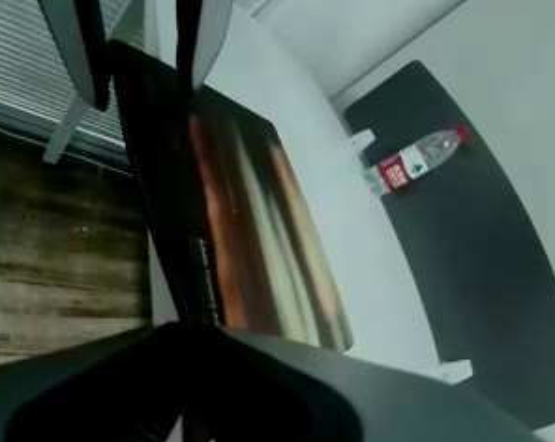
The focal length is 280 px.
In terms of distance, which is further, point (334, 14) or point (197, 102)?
point (334, 14)

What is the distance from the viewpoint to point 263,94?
0.37m

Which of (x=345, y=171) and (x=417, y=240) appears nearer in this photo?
(x=345, y=171)

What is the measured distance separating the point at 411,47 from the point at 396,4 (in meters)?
0.15

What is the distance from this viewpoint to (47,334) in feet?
2.16

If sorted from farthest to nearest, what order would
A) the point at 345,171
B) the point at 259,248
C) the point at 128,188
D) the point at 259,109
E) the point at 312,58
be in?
the point at 128,188 > the point at 312,58 > the point at 345,171 > the point at 259,109 > the point at 259,248

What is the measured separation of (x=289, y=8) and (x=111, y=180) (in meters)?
0.95

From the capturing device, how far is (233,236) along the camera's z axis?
17.1cm

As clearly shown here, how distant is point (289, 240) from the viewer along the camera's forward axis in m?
0.22

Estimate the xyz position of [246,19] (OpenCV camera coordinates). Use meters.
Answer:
(-0.048, -0.475, 0.580)

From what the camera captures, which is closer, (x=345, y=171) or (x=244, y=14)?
(x=345, y=171)

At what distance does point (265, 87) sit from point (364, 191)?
0.30 meters

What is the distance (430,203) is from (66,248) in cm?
106.9

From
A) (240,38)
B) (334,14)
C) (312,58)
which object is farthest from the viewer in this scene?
(312,58)

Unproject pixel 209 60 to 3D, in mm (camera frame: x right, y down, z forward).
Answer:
(-35, -92, 143)

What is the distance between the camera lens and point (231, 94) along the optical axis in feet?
0.94

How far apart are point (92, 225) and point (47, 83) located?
1.796 ft

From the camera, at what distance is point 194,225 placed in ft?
0.49

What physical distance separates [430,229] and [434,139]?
0.603ft

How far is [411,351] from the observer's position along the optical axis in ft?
1.39

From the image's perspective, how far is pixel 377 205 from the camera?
63.3 centimetres

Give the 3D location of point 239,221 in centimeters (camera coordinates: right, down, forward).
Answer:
(-2.4, 0.1, 18.2)

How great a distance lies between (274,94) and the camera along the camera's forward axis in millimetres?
417
